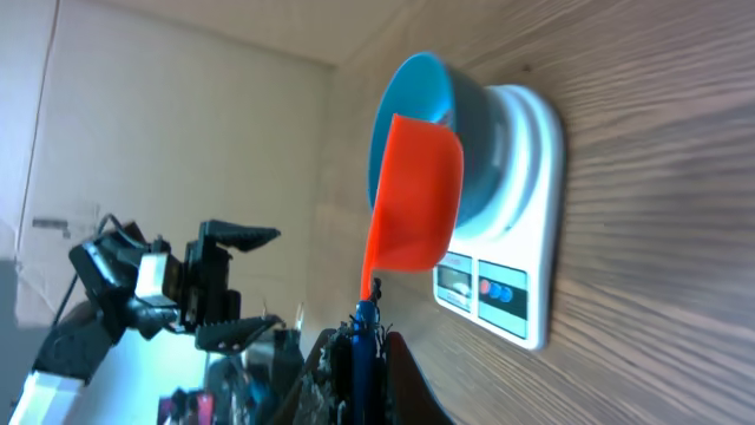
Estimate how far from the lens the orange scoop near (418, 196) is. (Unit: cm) Around 13.5 centimeters.
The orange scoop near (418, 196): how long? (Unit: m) Around 0.056 meters.
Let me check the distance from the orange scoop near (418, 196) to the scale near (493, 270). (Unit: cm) Around 22.7 centimeters.
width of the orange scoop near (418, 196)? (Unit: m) Around 0.029 meters.
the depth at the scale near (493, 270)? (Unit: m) Around 0.335 meters.
